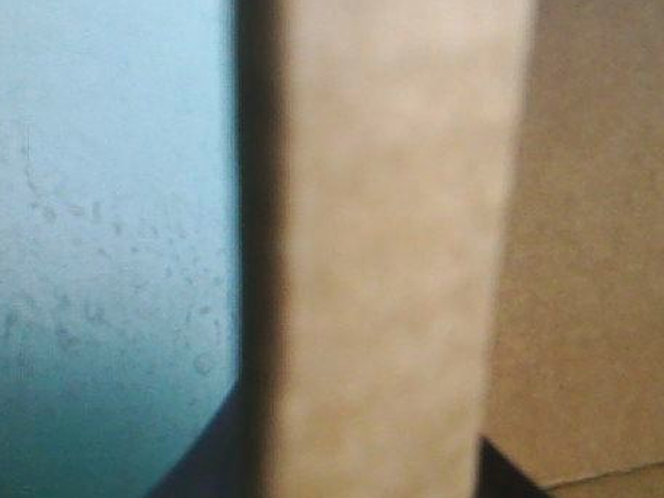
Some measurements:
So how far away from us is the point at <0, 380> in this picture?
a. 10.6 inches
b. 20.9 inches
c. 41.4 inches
a.
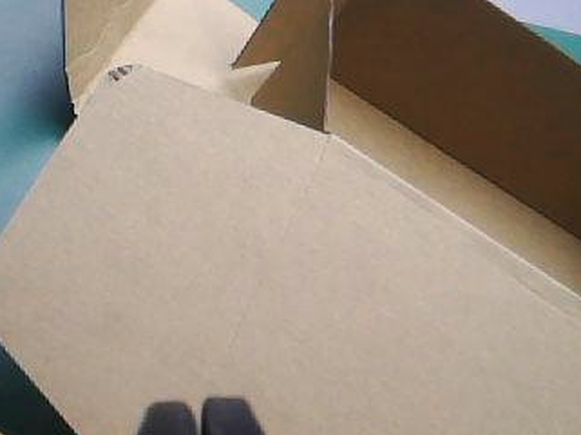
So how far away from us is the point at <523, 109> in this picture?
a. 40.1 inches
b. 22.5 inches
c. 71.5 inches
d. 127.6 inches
b.
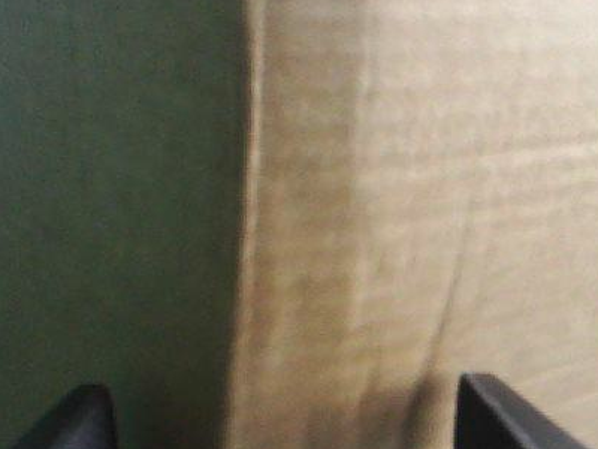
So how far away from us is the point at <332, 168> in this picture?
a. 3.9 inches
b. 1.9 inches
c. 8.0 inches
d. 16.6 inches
a.
